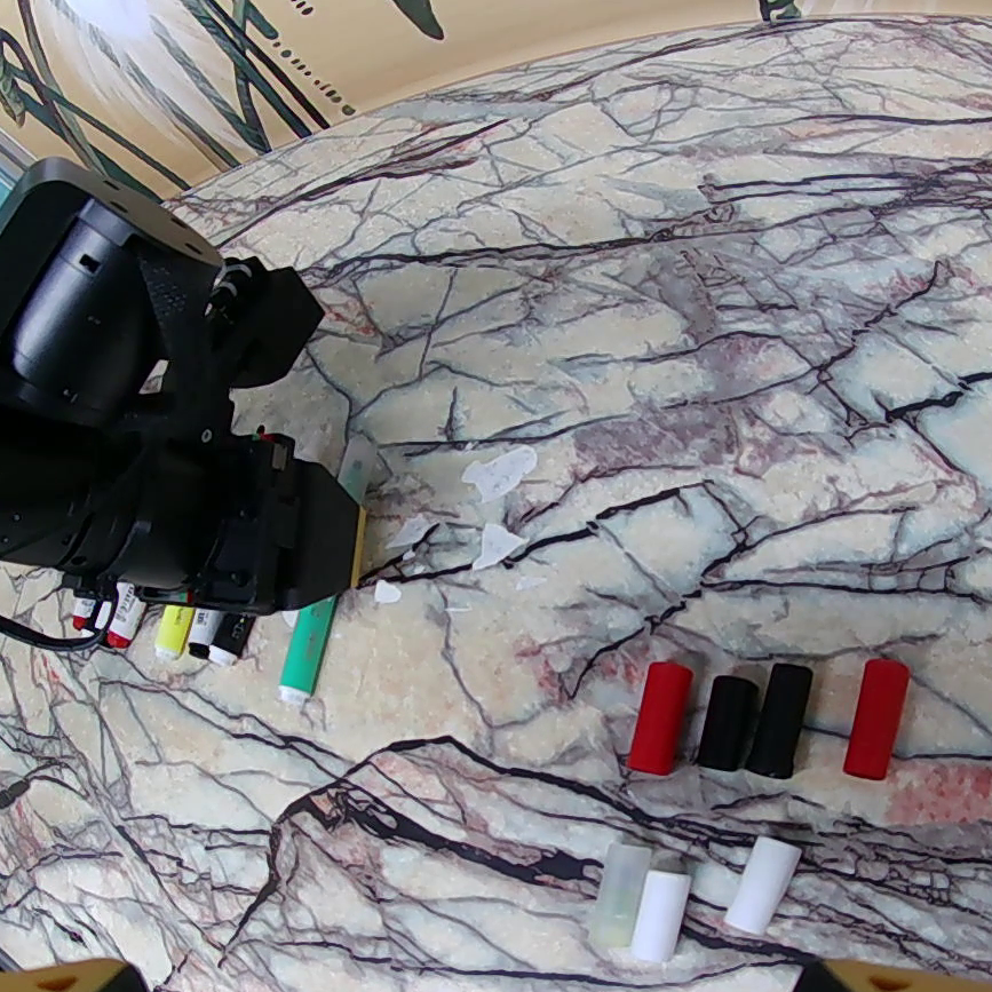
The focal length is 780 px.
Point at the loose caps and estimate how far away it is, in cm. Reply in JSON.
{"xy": [658, 719], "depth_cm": 25.5}
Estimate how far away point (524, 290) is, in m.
0.38
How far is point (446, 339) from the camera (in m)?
0.39
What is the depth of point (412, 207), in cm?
46.1
